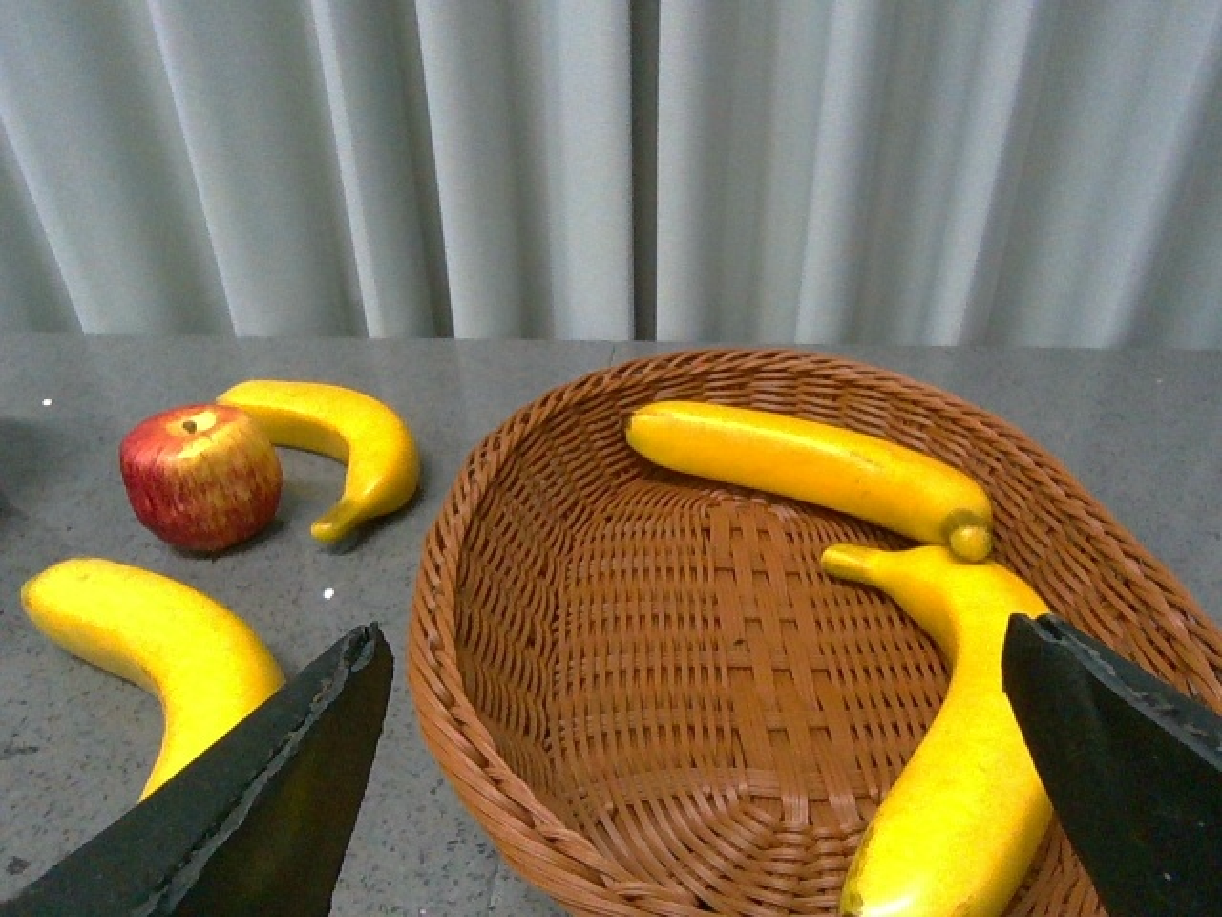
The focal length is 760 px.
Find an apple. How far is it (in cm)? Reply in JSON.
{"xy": [197, 463], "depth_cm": 36.1}
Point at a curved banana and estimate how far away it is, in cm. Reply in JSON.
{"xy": [863, 476], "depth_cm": 35.3}
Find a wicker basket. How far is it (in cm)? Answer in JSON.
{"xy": [676, 717], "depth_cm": 27.9}
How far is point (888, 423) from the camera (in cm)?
39.7
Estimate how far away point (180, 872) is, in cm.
6.5
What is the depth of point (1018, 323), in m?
0.655
